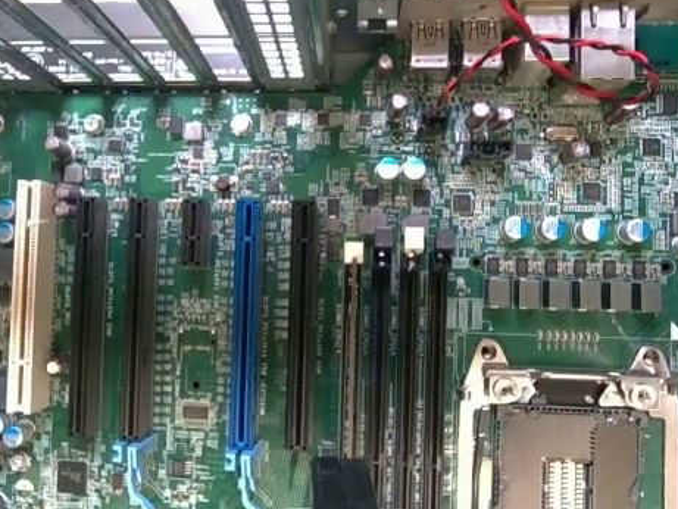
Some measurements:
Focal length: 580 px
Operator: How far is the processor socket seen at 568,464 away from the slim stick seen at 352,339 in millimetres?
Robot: Approx. 93 mm.
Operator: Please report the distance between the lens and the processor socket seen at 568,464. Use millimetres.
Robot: Approx. 213 mm.
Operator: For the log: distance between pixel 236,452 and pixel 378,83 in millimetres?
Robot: Approx. 146 mm.
